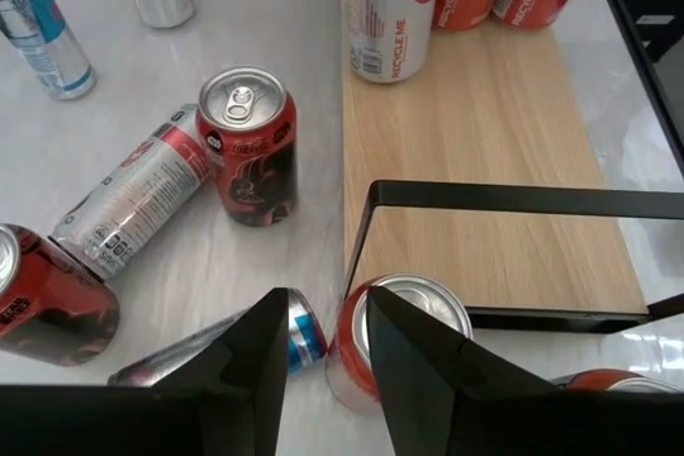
Operator: Suppose the red can at x=1, y=290 and the Coke can at x=247, y=109 trade spots. Would the red can at x=1, y=290 then be the one farther right in the image?
Robot: yes
Operator: In which direction, leftward or rightward from the camera, would a sideways sweep of the Coke can at x=247, y=109 bring it into contact with the red can at x=1, y=290?
Robot: leftward
